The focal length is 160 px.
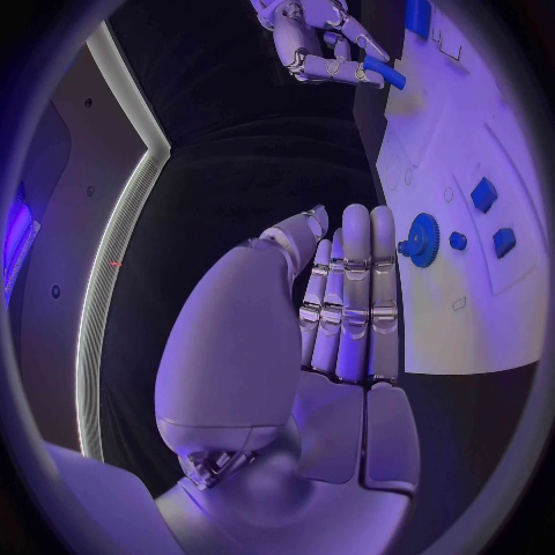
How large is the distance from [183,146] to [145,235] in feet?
2.555

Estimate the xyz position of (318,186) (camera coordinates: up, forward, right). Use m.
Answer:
(0.334, 0.661, 0.176)

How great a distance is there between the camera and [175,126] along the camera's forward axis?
1001mm

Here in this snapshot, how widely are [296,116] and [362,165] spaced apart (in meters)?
0.554

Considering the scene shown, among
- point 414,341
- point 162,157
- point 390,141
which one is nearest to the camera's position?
point 414,341

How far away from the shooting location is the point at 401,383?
0.198 meters

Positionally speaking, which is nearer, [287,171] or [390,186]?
[390,186]

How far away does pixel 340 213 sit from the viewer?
0.608 m

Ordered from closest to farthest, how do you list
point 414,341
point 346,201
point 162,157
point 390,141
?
point 414,341
point 390,141
point 346,201
point 162,157

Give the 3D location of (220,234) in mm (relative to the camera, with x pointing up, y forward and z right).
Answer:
(164, 696, -280)

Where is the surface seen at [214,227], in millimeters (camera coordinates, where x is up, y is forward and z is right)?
(199, 717, -320)

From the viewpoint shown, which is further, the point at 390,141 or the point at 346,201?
the point at 346,201

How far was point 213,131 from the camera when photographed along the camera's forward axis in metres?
1.034

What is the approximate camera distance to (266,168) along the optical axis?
75.5cm

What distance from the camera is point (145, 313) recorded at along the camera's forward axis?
0.687 meters

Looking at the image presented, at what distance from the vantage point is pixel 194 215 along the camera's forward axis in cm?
77.6

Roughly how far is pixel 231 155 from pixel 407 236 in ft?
3.294

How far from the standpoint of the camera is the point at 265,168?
757mm

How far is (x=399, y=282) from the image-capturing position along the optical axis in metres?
0.243

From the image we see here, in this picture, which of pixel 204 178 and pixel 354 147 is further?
pixel 204 178

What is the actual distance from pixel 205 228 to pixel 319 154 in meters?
0.667

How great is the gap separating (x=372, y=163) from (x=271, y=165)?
0.559 metres

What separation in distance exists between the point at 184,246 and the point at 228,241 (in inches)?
10.82
